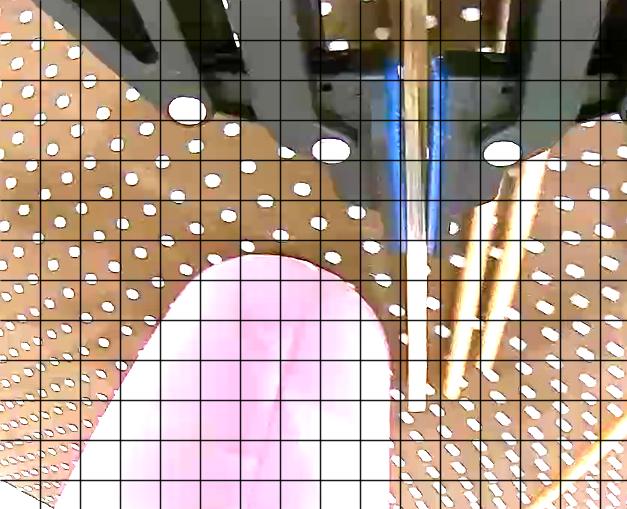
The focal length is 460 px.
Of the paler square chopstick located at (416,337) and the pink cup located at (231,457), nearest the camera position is the pink cup.
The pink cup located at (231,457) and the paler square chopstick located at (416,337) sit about 3.3 inches from each other.
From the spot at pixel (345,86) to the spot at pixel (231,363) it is 2.4 inches.
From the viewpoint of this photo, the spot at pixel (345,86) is 2.9 inches away.
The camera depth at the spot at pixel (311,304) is 5.0 inches.
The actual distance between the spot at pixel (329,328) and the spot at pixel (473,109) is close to 2.8 inches.
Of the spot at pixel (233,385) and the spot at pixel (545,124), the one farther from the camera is the spot at pixel (233,385).
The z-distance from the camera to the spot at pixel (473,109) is 2.8 inches.
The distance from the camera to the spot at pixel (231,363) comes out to 3.8 inches.
